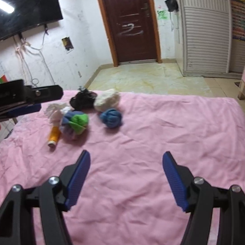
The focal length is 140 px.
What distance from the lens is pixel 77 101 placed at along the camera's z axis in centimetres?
29.8

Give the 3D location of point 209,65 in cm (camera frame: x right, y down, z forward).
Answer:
(123.8, -81.6, 156.8)

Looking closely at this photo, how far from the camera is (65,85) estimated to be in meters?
1.545

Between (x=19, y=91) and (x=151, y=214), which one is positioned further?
(x=151, y=214)

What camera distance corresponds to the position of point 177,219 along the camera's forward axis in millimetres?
117

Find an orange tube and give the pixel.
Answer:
(54, 138)

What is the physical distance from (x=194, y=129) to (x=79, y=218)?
21.7 centimetres

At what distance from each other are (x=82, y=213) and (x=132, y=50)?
255.9cm

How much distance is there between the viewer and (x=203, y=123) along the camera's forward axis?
20.6 cm

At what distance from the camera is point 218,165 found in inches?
5.95

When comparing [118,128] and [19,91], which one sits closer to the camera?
[19,91]

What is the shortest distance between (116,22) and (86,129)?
7.851ft

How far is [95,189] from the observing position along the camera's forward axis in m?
0.172

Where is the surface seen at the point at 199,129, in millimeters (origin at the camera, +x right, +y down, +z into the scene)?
(126, 11, 201)

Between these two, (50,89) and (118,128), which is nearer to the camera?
(50,89)

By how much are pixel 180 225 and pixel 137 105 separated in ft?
0.754

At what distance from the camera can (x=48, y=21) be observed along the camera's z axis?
39.63 inches

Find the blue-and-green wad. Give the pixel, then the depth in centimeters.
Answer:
[75, 123], 23.6 centimeters

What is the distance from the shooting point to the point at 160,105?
267 mm
